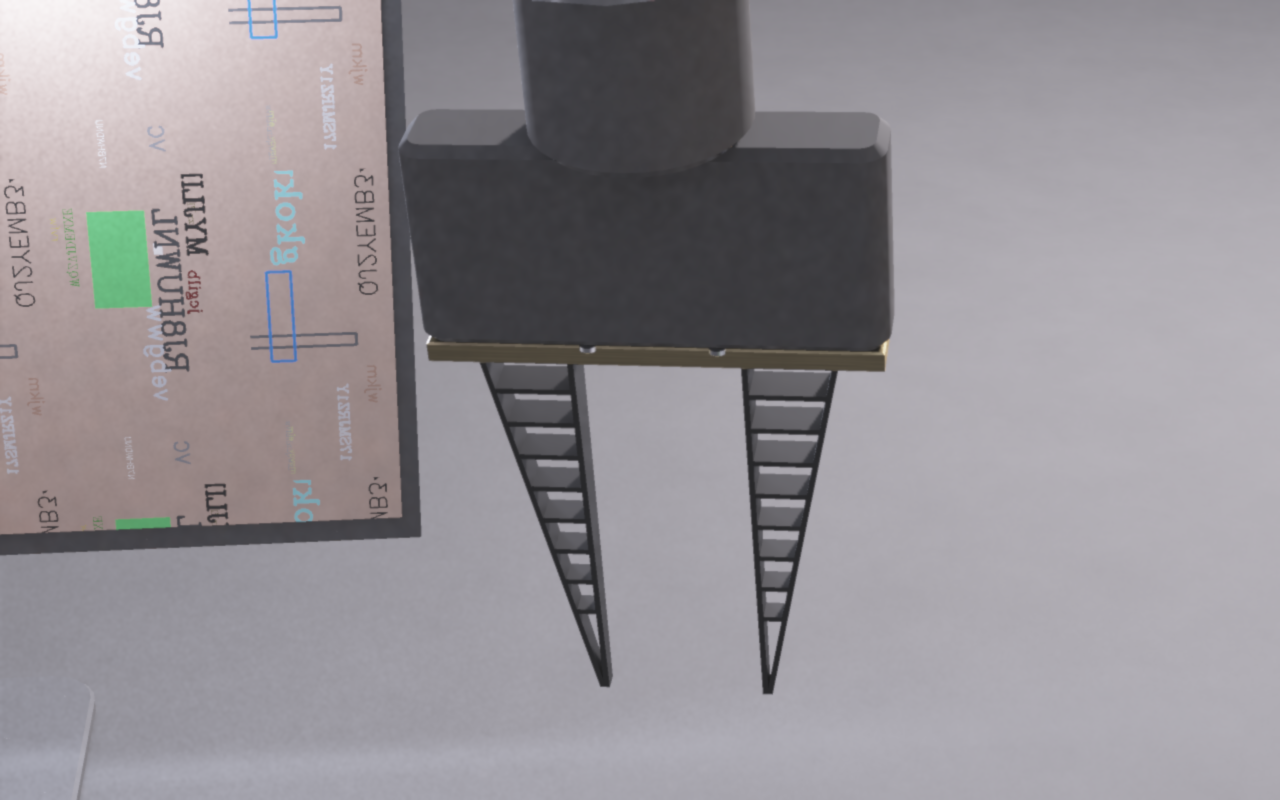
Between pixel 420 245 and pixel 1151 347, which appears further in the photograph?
pixel 1151 347

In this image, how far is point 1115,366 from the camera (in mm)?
1709

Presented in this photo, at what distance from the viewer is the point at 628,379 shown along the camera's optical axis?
1688 mm

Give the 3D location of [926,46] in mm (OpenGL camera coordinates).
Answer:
(268, 331, -2378)

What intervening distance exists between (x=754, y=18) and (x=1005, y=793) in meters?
1.345

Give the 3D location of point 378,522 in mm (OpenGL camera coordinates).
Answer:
(-124, -58, -1205)

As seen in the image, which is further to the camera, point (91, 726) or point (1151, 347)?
point (1151, 347)

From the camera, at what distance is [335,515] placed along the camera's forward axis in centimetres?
120.1

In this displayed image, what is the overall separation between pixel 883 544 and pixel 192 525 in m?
0.451

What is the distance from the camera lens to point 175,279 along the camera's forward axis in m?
1.144

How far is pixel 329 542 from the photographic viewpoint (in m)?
1.478

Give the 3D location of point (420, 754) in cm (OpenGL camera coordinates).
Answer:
(-11.0, -17.8, -127.3)

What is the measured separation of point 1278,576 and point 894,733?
0.287 meters

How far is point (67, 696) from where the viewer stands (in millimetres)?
1303

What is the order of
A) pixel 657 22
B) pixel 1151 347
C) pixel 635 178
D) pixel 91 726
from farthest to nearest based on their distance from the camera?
pixel 1151 347, pixel 91 726, pixel 635 178, pixel 657 22

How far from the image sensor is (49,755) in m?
1.253

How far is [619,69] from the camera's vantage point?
23.37 inches

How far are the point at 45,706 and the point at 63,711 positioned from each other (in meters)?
0.011

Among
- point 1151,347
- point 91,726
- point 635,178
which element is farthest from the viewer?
point 1151,347

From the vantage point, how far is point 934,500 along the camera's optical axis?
1528 mm

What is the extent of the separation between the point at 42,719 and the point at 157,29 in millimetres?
384

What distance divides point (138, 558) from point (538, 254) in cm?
86.5
